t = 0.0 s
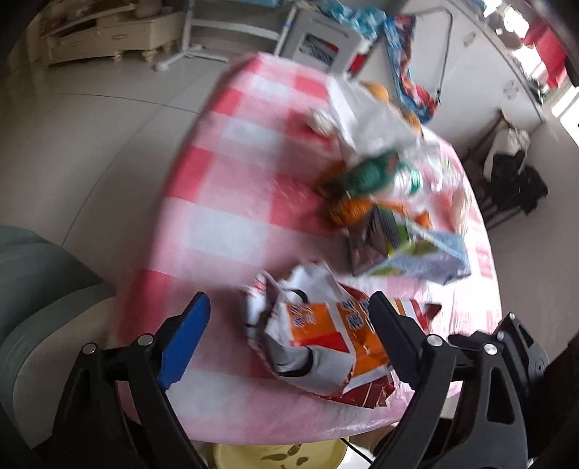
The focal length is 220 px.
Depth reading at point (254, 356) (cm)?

That's 12.3 cm.

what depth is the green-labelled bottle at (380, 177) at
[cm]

Approximately 14.2 cm.

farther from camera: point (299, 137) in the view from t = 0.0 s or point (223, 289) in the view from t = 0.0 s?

Point (299, 137) in the view from t = 0.0 s is further away.

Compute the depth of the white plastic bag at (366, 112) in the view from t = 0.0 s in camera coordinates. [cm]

12.1 cm.

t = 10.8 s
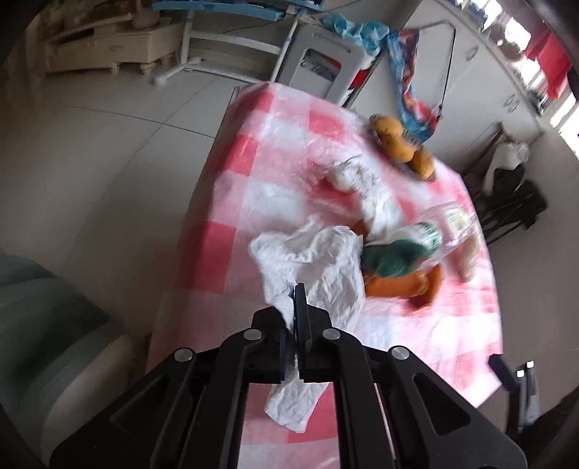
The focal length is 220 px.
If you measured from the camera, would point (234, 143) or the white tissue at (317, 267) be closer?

Closer: the white tissue at (317, 267)

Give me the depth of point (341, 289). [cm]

Somewhere near 13.0 cm.

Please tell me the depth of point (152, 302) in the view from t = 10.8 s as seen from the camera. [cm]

Around 48.4 cm.

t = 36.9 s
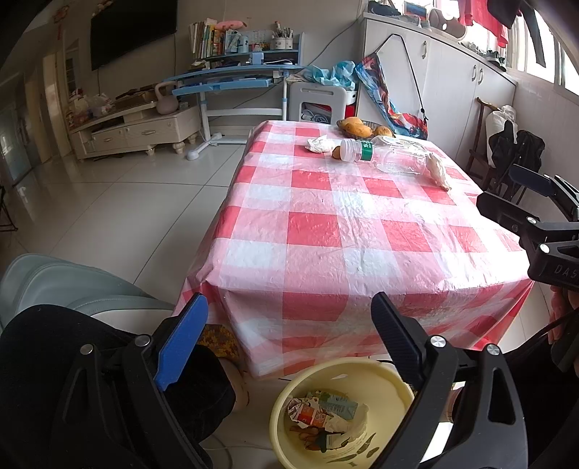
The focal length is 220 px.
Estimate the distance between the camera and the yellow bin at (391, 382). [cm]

Roughly 28.0 cm from the viewpoint.

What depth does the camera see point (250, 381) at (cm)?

Close to 46.3 cm.

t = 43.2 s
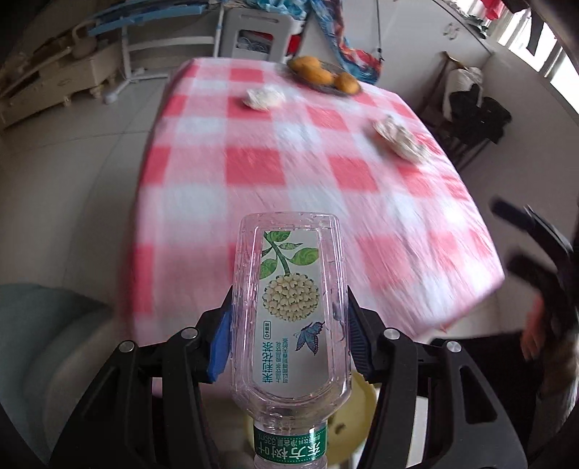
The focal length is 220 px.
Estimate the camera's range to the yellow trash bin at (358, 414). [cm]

Depth: 10.5 cm.

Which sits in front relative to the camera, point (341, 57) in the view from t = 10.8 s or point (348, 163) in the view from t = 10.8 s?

Point (348, 163) in the view from t = 10.8 s sits closer.

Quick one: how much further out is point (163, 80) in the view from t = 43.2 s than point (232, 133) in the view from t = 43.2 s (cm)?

Just about 73.5 cm.

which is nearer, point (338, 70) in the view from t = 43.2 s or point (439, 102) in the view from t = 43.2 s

Pretty sure it's point (338, 70) in the view from t = 43.2 s.

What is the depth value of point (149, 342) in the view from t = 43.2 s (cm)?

Looks like 11.7 cm.

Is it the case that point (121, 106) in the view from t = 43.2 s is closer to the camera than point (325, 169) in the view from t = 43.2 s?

no

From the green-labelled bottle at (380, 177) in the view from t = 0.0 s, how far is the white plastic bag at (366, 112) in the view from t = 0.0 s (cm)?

Around 4.6 cm.

